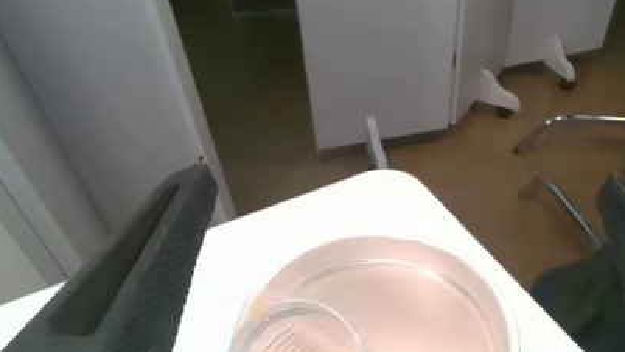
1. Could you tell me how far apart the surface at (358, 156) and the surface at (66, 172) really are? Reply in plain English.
About 0.805 m, straight-line.
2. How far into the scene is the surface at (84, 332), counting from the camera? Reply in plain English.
Its depth is about 0.082 m.
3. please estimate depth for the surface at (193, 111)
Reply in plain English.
Roughly 0.876 m.
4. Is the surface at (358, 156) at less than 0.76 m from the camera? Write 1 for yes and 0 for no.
0
